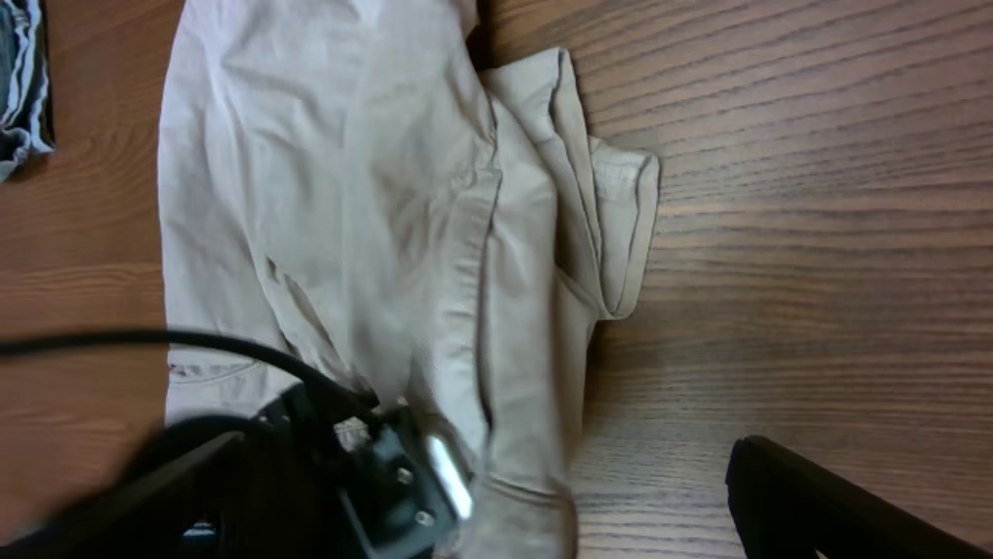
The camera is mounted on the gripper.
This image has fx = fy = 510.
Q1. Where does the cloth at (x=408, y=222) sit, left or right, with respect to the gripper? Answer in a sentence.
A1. The cloth at (x=408, y=222) is positioned to the gripper's left.

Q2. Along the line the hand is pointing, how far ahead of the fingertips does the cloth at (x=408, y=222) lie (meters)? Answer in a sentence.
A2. The remaining forward travel before the fingers are even with the cloth at (x=408, y=222) is 0.208 m.

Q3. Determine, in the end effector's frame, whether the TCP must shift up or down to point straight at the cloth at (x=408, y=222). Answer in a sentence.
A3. For pointing at the cloth at (x=408, y=222), the required vertical shift in the gripper's own frame is down.

